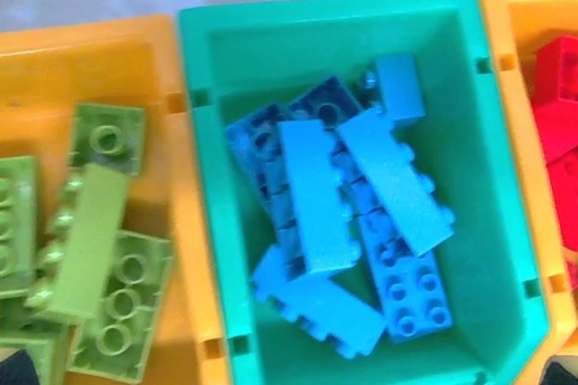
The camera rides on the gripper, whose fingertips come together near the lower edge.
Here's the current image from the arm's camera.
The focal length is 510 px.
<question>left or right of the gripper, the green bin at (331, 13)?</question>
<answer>Confirmed: right.</answer>
